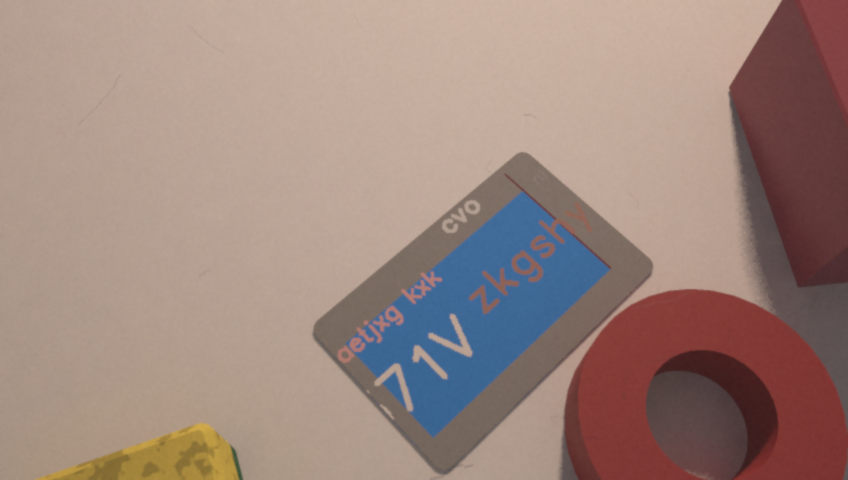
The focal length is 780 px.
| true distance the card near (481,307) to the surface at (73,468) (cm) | 11 |
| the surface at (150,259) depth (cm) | 22 |
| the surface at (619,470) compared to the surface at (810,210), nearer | surface at (619,470) |
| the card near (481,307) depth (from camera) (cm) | 22 |
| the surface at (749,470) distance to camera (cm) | 19 |
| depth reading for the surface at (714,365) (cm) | 20 |
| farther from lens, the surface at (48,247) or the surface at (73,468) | surface at (48,247) |
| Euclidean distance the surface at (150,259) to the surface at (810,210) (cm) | 19 |
